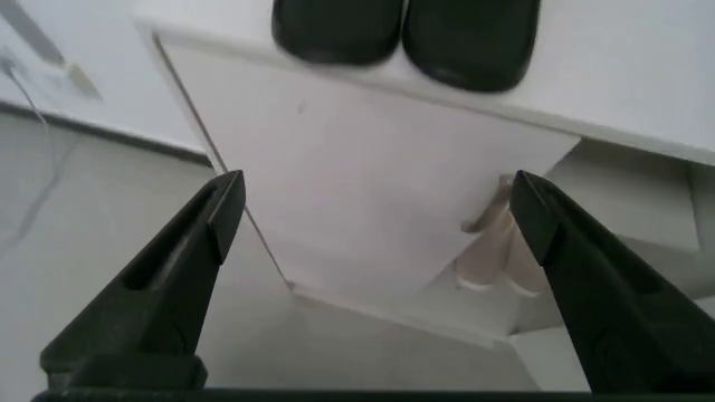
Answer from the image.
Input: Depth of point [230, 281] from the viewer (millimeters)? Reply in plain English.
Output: Point [230, 281] has a depth from the camera of 986 millimeters.
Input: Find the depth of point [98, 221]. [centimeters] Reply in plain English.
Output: Along the camera's viewing axis, point [98, 221] is 106.5 centimeters out.
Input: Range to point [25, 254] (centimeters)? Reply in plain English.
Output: In this image, the depth of point [25, 254] is roughly 103.9 centimeters.
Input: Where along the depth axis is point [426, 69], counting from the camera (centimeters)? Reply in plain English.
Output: Point [426, 69] lies at roughly 23.1 centimeters from the camera.
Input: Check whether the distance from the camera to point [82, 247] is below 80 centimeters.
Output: no
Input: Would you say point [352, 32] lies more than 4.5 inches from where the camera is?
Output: yes
